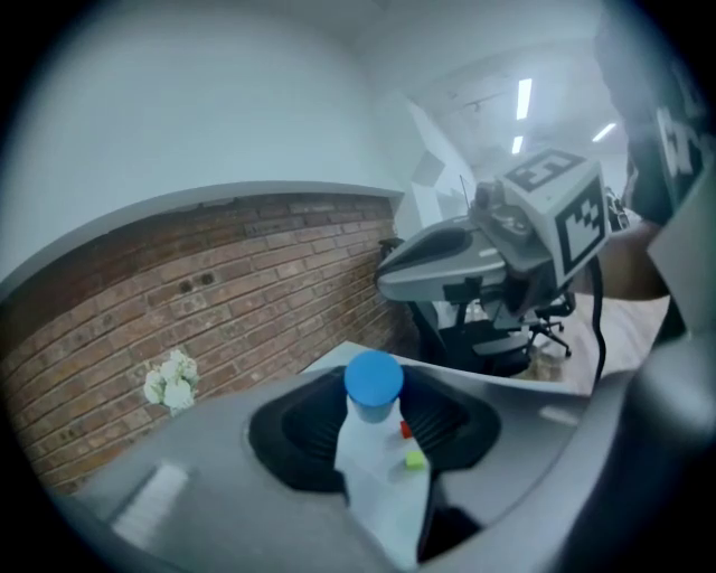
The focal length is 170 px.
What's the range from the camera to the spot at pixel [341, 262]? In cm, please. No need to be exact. 79 centimeters
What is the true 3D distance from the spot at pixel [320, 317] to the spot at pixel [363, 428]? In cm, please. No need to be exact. 45 centimeters
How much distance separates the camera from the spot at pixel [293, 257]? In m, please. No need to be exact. 0.63 meters
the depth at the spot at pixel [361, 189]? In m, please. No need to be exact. 0.77 meters
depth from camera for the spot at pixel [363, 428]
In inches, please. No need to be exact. 13 inches
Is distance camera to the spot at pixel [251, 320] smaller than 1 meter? yes
